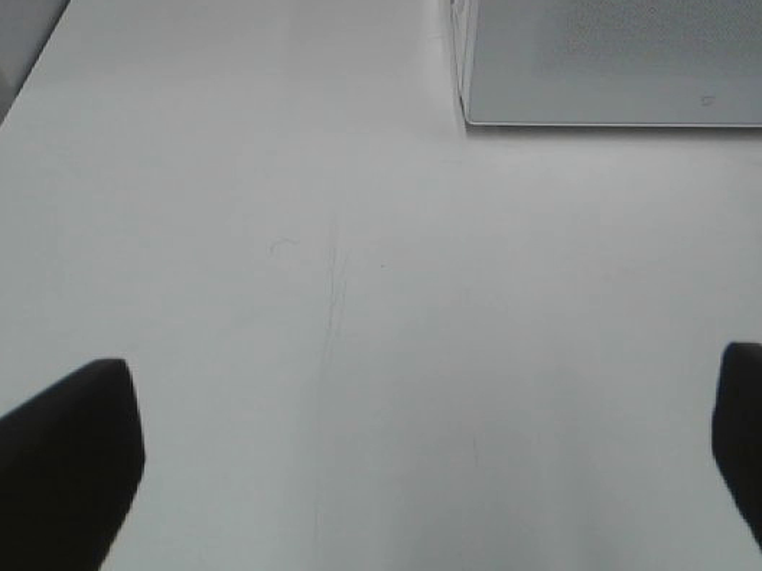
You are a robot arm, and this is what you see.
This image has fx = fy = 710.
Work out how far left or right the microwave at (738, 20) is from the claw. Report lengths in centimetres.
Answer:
20.6 cm to the right, roughly.
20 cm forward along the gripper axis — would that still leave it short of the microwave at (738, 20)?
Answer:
Yes.
